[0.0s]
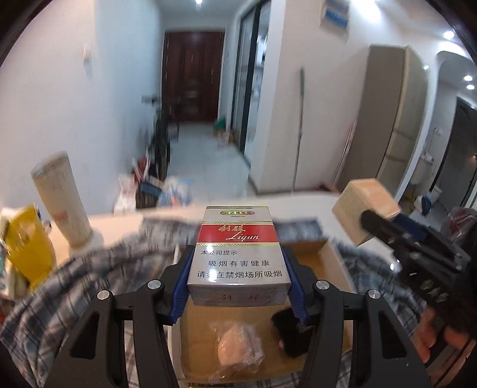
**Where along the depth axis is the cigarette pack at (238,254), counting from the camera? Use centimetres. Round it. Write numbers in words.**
eleven centimetres

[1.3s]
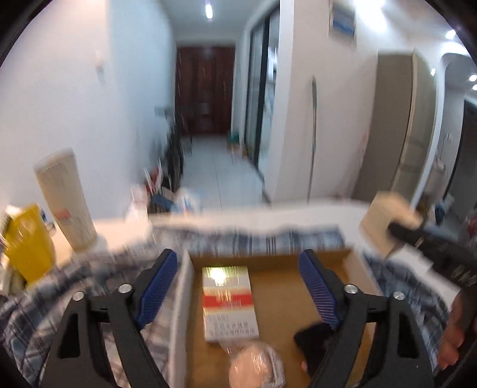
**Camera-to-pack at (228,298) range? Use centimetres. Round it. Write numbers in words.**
eighteen centimetres

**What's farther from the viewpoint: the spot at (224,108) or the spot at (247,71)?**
the spot at (224,108)

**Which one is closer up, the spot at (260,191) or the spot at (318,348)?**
the spot at (318,348)

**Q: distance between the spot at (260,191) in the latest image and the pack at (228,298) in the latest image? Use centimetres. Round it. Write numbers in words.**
one hundred eighty-seven centimetres

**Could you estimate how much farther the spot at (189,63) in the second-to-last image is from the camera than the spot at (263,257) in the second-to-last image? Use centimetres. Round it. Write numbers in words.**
two hundred seventy centimetres

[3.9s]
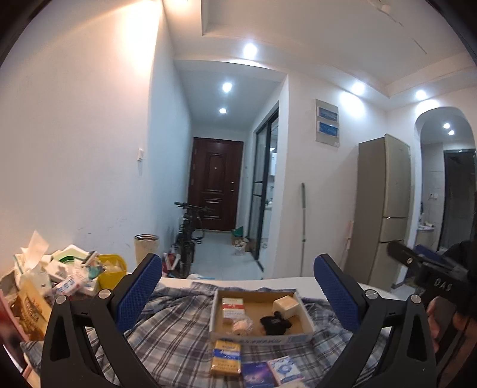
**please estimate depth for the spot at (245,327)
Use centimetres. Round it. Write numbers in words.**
thirty-three centimetres

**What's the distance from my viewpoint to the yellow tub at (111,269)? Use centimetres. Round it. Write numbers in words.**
forty-two centimetres

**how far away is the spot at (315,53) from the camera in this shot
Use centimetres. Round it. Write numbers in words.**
one hundred twenty-five centimetres

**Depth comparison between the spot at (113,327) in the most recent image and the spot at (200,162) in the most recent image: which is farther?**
the spot at (200,162) in the most recent image

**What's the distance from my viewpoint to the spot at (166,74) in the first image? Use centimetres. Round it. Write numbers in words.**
two hundred eighty-two centimetres

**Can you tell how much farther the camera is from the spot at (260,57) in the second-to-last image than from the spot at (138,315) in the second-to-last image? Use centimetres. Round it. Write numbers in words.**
one hundred seventy-eight centimetres

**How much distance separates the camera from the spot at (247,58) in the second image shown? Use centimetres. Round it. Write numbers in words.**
two hundred thirty-two centimetres

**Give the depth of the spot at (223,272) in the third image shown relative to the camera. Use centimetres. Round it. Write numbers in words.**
two hundred twenty-four centimetres

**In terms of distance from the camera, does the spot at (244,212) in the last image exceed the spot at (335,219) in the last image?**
yes

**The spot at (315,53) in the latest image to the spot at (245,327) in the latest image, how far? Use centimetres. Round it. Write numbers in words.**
two hundred ten centimetres

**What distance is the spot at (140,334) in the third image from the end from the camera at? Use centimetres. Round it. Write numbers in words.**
four centimetres

